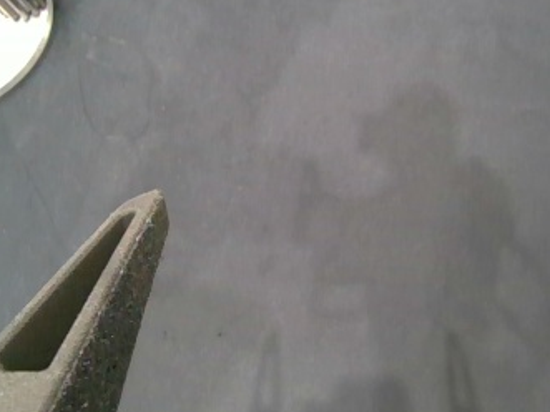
Prompt: For this image, determine the depth of pixel <201, 338>. Answer in inches. Roughly is fine. Reply in plain English.
Response: 13 inches from the camera.

Prompt: Pixel <158, 223> — depth? Answer in inches. Roughly is fine. Reply in plain English.
Response: It's 5 inches away.

Prompt: Find the distance between pixel <87, 145> and the camera. Answer in inches. Roughly is fine. Reply in plain English.
Response: I'd say 14 inches.

Prompt: Determine whether pixel <137, 278> is positioned at a distance of less than 3 inches from the camera. (yes/no)
Response: No

Prompt: What's the range from the camera to pixel <514, 269>? Answer in inches. Roughly is fine. Reply in plain English.
Response: 12 inches, roughly.

